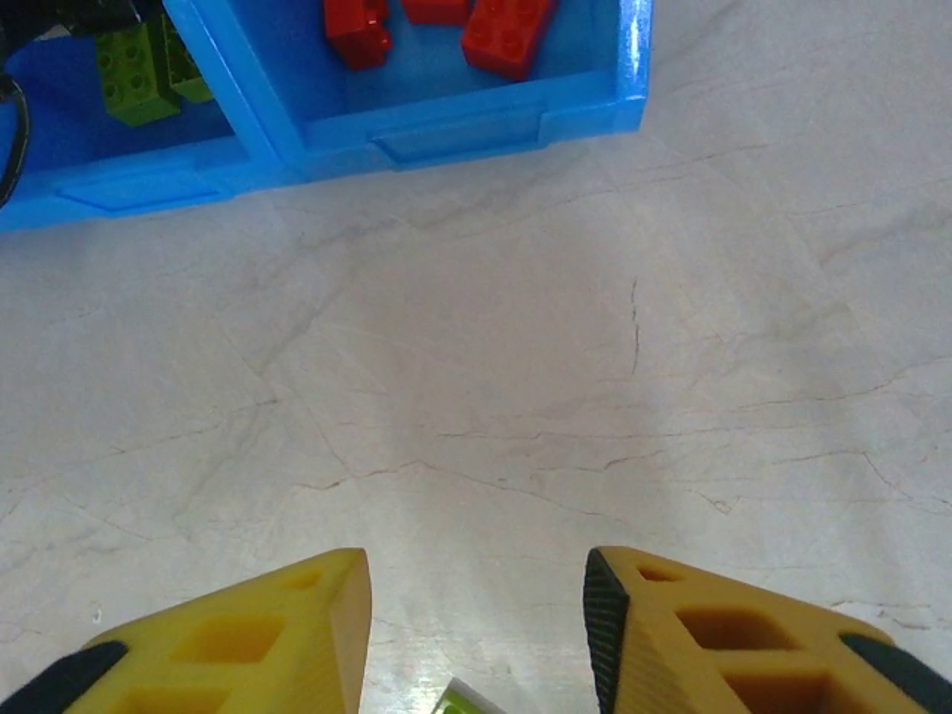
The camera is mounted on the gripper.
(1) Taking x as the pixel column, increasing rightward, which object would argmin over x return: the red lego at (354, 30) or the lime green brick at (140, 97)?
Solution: The lime green brick
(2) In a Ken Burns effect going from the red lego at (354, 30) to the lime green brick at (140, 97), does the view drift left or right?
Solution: Left
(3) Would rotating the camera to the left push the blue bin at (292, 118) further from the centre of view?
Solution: No
